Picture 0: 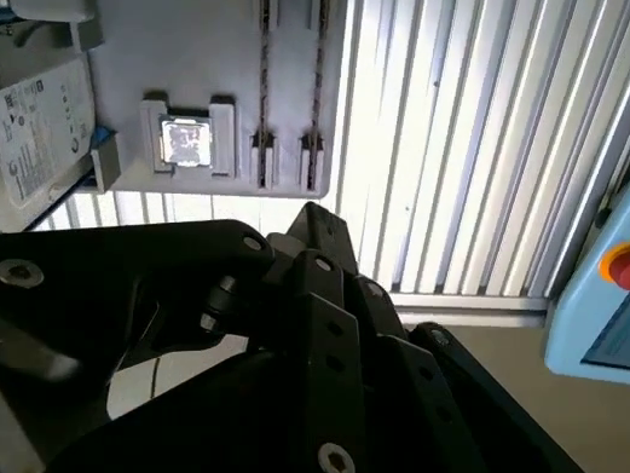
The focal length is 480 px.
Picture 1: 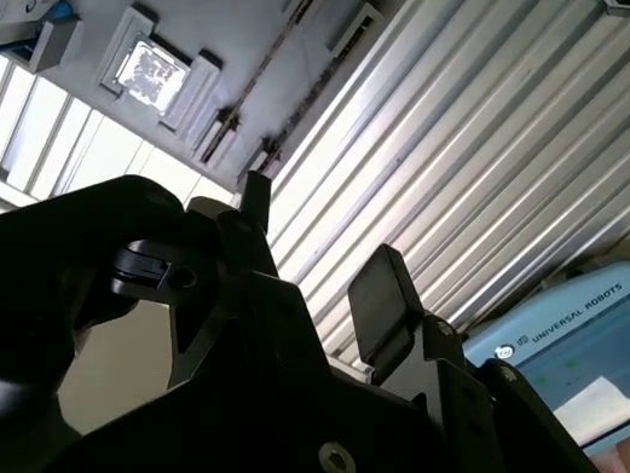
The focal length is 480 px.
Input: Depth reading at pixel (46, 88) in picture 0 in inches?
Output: 10.5 inches
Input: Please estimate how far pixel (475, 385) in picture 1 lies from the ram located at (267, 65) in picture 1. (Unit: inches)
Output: 10.6 inches
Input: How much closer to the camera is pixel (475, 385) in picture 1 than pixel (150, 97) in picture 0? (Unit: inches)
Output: 9.4 inches
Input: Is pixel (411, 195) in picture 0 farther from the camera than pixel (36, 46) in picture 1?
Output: Yes
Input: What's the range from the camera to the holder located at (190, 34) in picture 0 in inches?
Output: 12.4 inches
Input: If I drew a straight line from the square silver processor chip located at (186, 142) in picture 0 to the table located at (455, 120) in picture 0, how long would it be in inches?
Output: 7.7 inches
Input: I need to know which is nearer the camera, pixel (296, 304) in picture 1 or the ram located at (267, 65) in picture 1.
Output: Pixel (296, 304) in picture 1
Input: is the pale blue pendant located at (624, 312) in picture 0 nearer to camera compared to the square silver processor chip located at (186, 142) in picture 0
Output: No
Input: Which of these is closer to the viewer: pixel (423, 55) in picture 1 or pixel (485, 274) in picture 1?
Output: Pixel (423, 55) in picture 1
